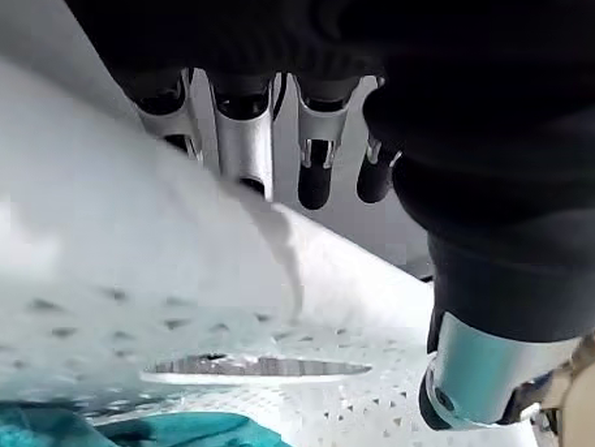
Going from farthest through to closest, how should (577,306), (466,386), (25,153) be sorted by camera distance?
(466,386), (577,306), (25,153)

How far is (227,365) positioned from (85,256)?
79 mm

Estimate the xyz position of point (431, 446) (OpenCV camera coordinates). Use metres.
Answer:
(0.071, 0.118, 0.193)

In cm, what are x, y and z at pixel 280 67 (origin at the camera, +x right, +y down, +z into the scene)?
(-0.3, -2.6, 7.0)

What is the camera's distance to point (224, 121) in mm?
131

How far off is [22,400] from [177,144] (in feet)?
0.258

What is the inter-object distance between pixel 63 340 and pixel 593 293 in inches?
3.48

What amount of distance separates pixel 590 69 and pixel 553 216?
2.4 cm

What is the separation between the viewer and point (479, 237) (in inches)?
2.29

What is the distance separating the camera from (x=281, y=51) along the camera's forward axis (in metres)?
0.063

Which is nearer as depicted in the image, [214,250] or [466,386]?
[214,250]

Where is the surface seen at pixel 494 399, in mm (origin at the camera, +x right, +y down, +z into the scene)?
(48, 43, 90)

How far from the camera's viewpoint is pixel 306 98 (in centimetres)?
13.8

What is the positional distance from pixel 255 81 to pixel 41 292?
74mm

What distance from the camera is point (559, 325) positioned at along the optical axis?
0.226 ft

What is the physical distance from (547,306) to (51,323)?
81 mm

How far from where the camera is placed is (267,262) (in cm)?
7.3

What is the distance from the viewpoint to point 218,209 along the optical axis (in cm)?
6.5

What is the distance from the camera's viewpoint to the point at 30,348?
0.065m

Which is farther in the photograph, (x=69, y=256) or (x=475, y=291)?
(x=475, y=291)

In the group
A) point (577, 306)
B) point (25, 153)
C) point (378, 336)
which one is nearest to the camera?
point (25, 153)

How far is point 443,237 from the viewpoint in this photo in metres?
0.063

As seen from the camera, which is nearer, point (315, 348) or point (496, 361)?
point (496, 361)
